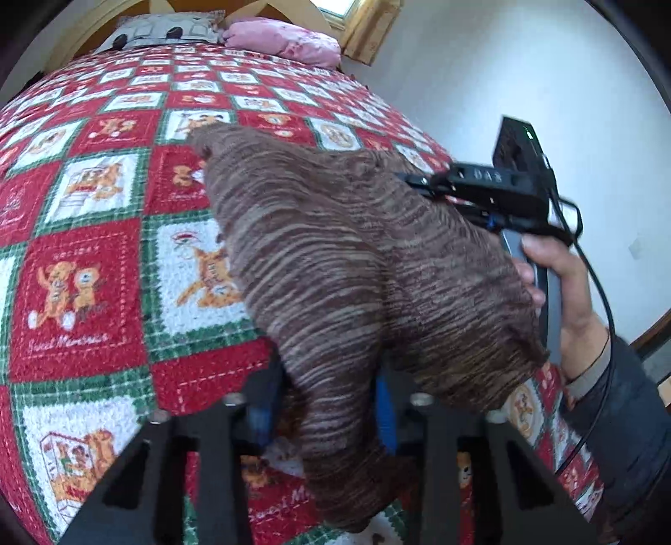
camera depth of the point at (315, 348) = 0.097 metres.
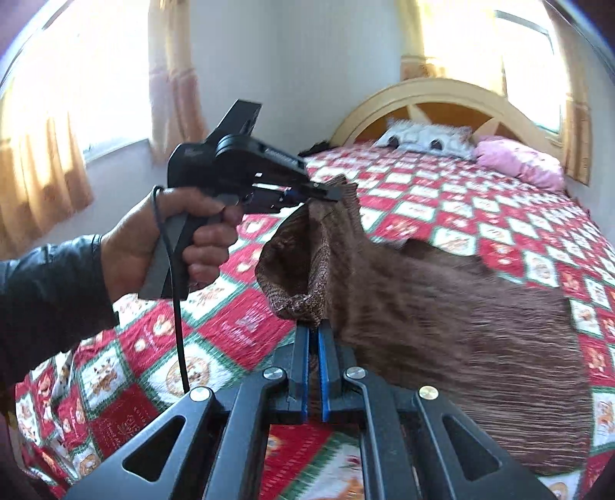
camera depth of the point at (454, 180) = 0.685 metres.
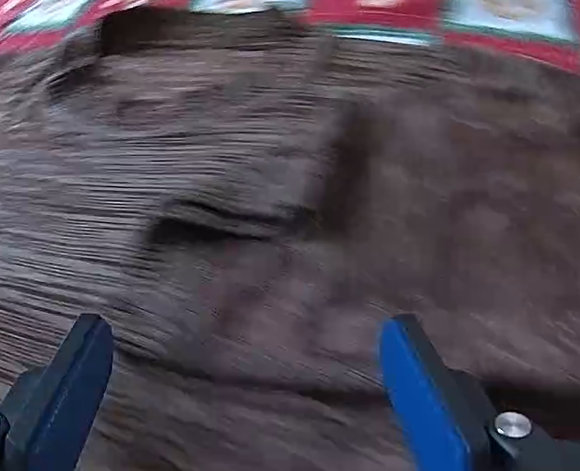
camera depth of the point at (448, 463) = 0.076 metres.
